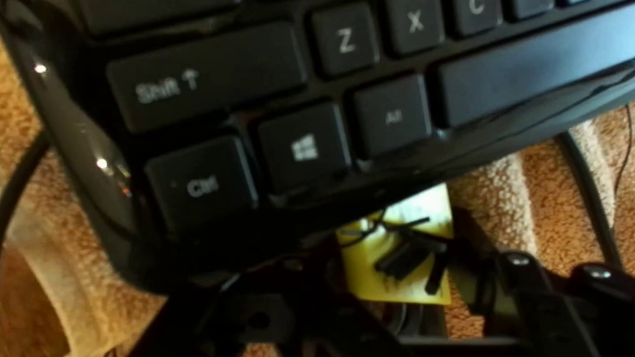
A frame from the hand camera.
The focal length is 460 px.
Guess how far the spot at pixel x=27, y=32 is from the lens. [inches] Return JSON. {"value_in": 3.5}
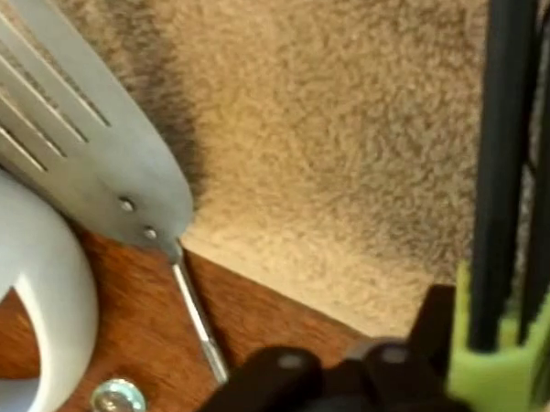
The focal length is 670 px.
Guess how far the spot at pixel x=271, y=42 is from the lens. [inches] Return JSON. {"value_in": 7.1}
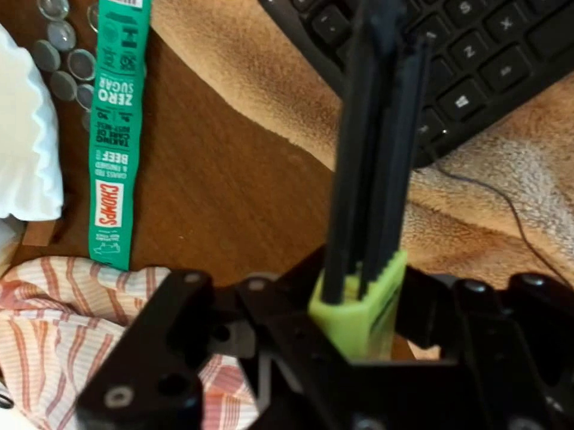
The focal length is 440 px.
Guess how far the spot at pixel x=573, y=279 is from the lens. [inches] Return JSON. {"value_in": 9.9}
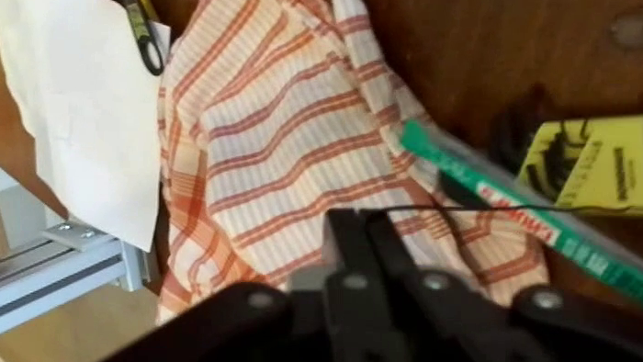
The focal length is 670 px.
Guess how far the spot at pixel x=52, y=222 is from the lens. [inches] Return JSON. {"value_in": 29.2}
